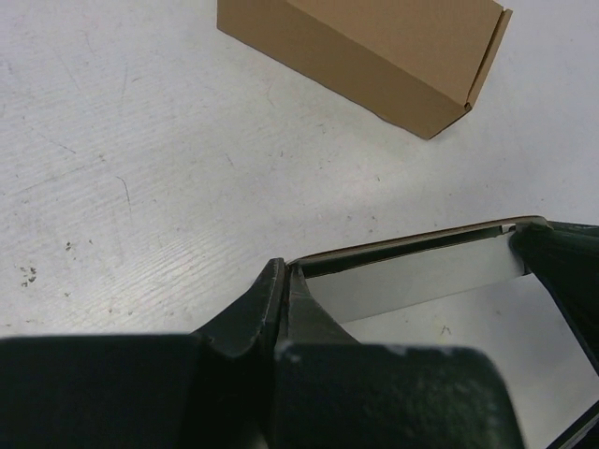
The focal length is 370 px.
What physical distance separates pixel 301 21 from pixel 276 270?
0.568 feet

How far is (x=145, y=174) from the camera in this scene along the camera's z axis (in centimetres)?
23.3

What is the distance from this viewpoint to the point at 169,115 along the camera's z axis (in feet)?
0.80

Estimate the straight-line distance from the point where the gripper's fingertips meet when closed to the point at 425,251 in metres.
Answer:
0.07

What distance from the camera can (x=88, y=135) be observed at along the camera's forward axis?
0.755 feet

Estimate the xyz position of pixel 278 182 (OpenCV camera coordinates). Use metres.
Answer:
(-0.013, -0.031, 0.249)

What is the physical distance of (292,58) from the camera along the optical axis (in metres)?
0.26

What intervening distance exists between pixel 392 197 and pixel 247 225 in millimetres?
106

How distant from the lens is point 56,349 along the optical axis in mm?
33

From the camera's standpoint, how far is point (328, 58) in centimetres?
24.4

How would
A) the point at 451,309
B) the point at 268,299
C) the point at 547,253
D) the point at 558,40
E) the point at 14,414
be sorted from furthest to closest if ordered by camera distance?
1. the point at 558,40
2. the point at 451,309
3. the point at 547,253
4. the point at 268,299
5. the point at 14,414

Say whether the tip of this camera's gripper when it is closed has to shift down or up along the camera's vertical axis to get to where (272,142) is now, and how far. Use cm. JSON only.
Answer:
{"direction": "up", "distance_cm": 7.6}

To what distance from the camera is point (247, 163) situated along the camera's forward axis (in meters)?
0.25

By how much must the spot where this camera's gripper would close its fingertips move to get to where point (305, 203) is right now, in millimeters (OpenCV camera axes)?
(10, -34, 101)

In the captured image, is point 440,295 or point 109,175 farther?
point 109,175

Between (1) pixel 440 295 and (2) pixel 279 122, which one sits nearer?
(1) pixel 440 295

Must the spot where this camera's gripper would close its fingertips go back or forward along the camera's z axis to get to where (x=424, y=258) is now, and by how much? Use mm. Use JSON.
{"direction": "forward", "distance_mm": 19}

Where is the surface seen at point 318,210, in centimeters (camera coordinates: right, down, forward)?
(1.4, -1.3, 25.1)

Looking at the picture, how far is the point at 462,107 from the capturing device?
0.23 metres

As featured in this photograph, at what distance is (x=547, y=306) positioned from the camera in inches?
10.75

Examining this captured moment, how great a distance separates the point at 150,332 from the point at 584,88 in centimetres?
40.3

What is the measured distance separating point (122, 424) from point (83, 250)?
8.63 inches

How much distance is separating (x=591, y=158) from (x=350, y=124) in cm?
21.6

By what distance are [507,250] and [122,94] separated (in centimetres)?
24.6

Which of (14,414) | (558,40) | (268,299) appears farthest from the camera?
(558,40)

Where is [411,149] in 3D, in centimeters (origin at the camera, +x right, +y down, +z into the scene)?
(8.5, -6.0, 27.5)

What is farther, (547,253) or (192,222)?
(192,222)
